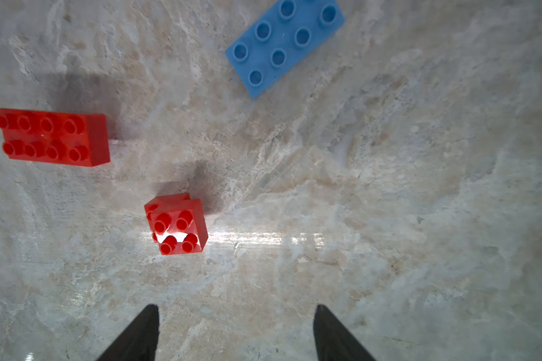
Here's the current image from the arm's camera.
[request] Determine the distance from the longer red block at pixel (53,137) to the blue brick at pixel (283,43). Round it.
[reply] 6 inches
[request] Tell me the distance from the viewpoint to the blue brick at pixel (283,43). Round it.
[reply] 5 inches
